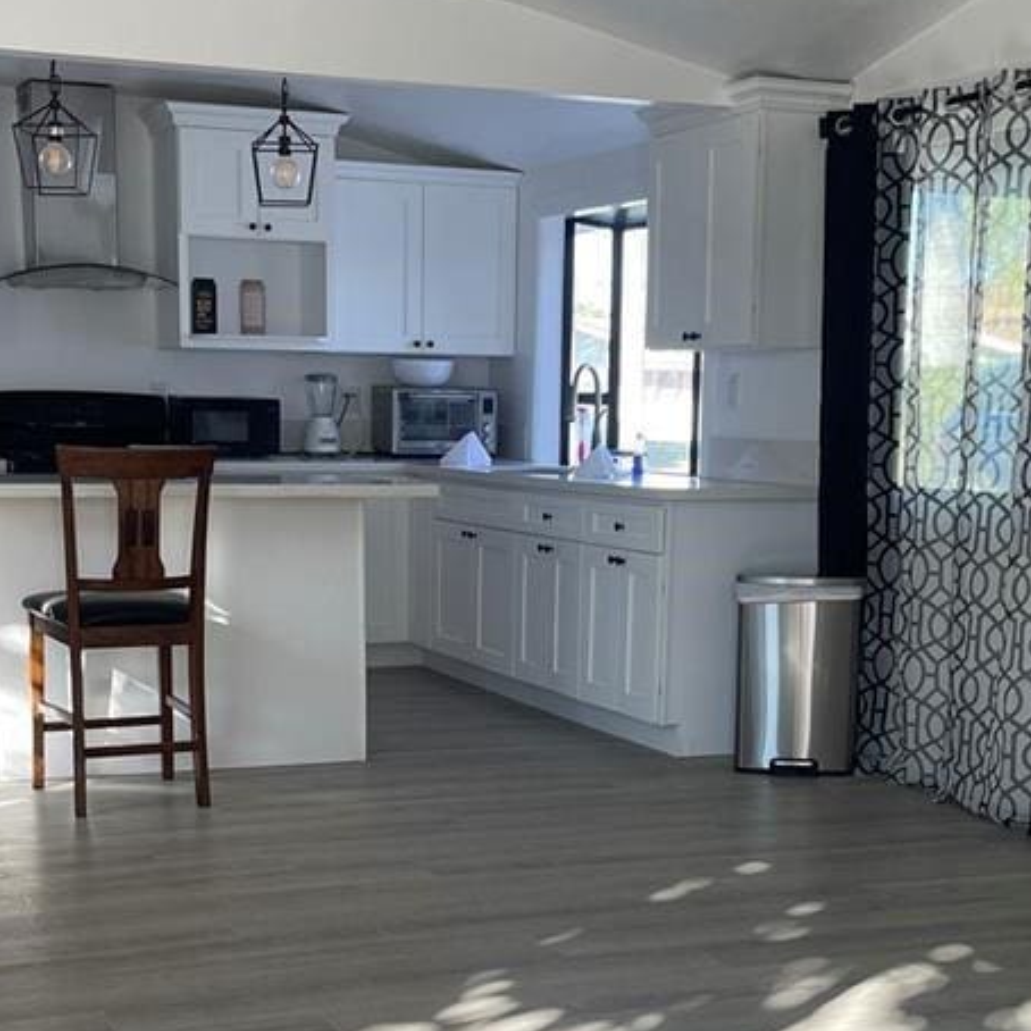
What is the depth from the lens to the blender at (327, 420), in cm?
893.0
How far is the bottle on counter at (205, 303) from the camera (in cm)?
850.0
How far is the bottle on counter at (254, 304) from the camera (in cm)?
865.6
